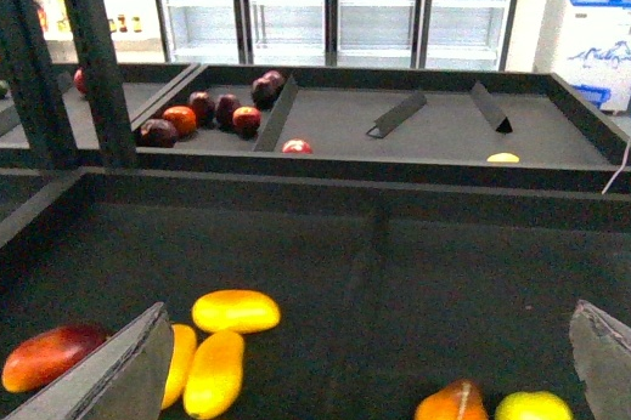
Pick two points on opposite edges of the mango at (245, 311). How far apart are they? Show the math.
Real size ≈ 11.9 cm
Edges: (192, 311), (280, 311)
Apparent size = 280 - 192 = 88 px
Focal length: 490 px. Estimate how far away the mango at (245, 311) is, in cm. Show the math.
Depth = focal length * real size / apparent size = 490 * 11.9 / 88 = 66.3 cm
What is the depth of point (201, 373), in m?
0.55
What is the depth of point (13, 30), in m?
0.83
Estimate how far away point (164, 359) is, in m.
0.10
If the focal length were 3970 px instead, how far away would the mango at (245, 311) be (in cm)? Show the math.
Depth = focal length * real size / apparent size = 3970 * 11.9 / 88 = 536.9 cm
